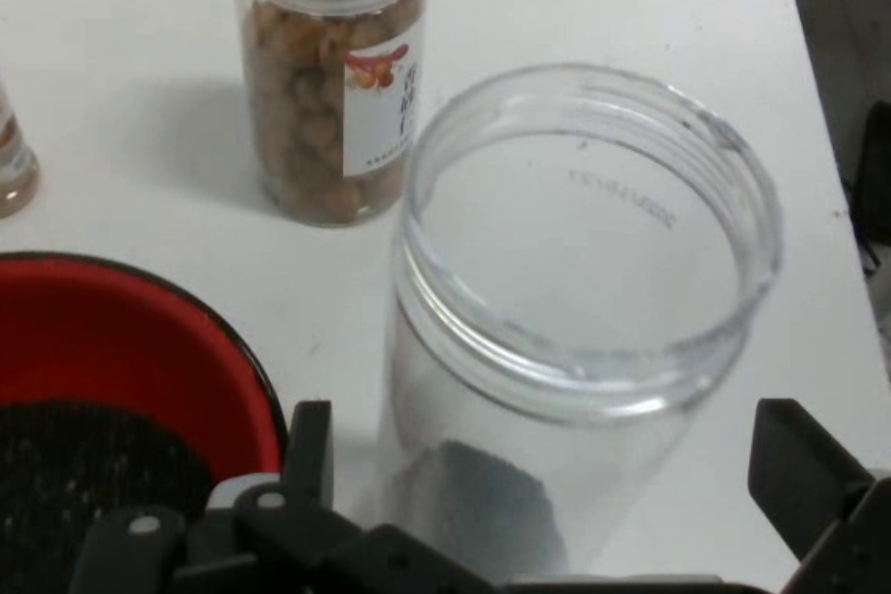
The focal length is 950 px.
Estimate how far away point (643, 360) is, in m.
0.15
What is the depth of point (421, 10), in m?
0.31
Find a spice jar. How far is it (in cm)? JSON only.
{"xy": [329, 10], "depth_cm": 28.6}
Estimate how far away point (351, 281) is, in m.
0.36
